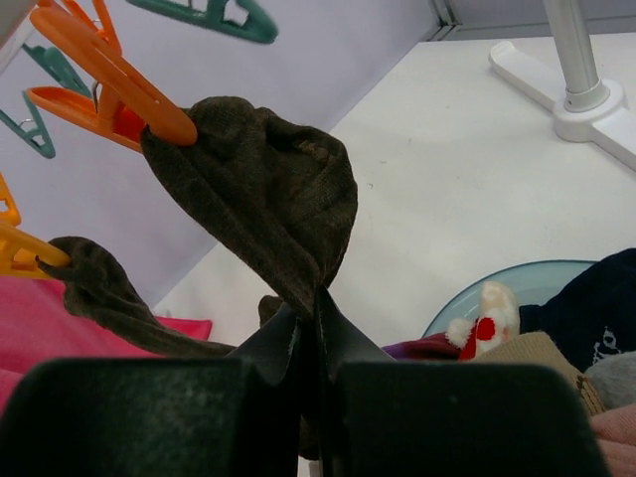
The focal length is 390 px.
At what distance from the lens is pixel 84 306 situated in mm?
183

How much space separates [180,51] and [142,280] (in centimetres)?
36.9

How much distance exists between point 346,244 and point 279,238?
29mm

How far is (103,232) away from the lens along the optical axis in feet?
1.973

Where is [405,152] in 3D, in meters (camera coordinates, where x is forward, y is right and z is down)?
(0.516, 0.115, -0.116)

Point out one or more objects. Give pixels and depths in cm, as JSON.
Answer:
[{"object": "teal basin", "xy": [538, 283], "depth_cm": 23.4}, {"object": "orange clip", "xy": [110, 70], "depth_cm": 11.2}, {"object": "dark brown sock", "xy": [268, 188], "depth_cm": 13.0}]

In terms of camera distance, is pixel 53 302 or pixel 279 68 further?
pixel 279 68

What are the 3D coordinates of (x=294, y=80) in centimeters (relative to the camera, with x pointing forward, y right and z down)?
(64.9, -4.0, -26.6)

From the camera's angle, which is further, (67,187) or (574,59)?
(67,187)

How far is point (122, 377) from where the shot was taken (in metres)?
0.033

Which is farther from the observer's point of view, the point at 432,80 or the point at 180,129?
the point at 432,80

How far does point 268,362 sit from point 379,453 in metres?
0.047

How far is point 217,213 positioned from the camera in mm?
114

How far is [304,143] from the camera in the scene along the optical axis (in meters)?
0.141

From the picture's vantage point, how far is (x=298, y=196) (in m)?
0.134

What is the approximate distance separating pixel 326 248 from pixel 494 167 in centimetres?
34.3

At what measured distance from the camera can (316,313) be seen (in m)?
0.105

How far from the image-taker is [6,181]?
1.716ft
